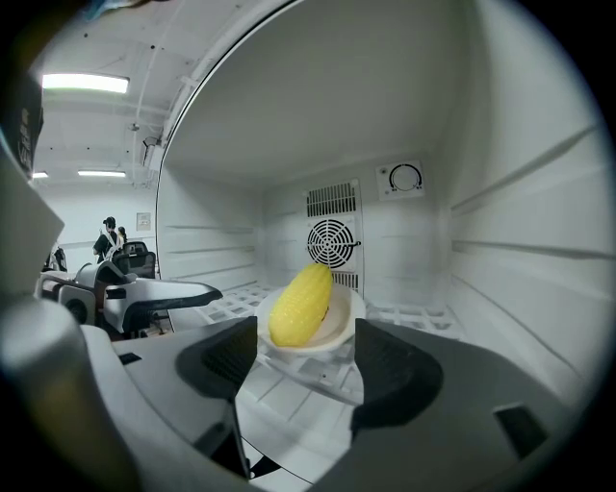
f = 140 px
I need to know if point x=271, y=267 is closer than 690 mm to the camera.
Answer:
yes
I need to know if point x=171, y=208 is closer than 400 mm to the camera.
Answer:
yes
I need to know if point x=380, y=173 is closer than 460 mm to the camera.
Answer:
yes
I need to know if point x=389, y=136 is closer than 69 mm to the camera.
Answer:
no
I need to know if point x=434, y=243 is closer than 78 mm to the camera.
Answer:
no
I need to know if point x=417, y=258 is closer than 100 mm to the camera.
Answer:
no
